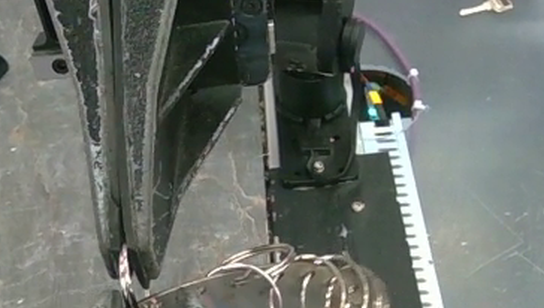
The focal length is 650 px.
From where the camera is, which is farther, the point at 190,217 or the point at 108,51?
the point at 190,217

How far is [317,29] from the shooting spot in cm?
54.8

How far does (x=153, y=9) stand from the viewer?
5.81 inches

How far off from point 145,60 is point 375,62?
0.588m

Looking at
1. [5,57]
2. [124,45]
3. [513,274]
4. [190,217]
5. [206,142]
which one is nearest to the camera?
[124,45]

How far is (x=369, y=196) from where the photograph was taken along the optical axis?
60.1cm

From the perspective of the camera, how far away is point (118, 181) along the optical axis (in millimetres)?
144

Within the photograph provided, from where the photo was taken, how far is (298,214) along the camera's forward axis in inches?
23.33

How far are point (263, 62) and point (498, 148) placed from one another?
47.6 centimetres

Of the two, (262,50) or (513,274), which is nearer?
(262,50)

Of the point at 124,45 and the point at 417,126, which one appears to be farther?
the point at 417,126

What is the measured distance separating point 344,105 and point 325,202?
0.103m

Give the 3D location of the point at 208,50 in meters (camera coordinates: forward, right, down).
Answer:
(0.181, -0.018, -0.028)

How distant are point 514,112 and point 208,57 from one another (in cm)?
53.4

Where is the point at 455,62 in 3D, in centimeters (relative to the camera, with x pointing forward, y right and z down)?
(70.8, 18.0, -9.1)

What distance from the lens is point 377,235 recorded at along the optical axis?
574 mm

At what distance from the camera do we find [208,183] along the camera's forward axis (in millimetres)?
622

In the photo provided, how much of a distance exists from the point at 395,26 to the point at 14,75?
17.14 inches

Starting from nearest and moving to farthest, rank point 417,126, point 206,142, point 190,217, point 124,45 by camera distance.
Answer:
point 124,45
point 206,142
point 190,217
point 417,126

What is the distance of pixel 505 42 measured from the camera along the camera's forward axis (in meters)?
0.723

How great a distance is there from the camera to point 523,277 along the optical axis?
1.790ft

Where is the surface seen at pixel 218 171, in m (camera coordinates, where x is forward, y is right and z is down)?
(0.631, -0.053, 0.017)

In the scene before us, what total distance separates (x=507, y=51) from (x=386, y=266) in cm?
28.8
